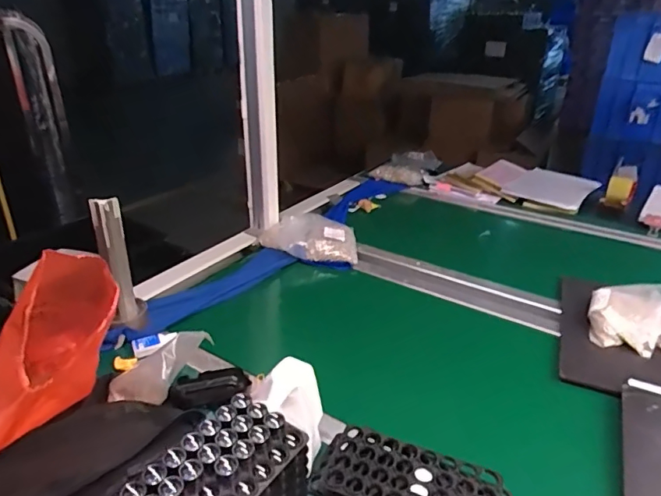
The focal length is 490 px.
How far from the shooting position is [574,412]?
2.482ft

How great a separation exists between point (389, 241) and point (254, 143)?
464 mm

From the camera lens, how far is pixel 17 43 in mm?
1494

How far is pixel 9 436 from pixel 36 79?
1.458 metres

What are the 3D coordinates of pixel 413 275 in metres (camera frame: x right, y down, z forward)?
(0.185, 0.062, 1.106)

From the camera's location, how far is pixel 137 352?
81.0 cm

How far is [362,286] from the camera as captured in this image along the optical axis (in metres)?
1.098

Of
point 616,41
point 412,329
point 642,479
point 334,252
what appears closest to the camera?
point 642,479

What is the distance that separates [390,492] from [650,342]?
0.554 meters

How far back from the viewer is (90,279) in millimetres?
663

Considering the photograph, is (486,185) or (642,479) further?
(486,185)

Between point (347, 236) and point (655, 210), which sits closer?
point (347, 236)

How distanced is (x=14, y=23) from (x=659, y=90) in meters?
2.505

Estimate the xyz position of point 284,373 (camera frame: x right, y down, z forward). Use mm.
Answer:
(-60, 162, 631)

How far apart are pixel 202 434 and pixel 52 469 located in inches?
9.59

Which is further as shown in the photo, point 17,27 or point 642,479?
point 17,27

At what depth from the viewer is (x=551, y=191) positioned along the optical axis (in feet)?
5.273

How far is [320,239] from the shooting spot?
1.132 m

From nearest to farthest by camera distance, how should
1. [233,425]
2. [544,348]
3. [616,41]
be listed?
1. [233,425]
2. [544,348]
3. [616,41]

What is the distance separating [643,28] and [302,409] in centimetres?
245.6

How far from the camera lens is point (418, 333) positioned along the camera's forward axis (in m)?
0.982

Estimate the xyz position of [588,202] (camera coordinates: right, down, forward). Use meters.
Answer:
(0.753, -0.134, 1.464)

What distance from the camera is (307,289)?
1117mm
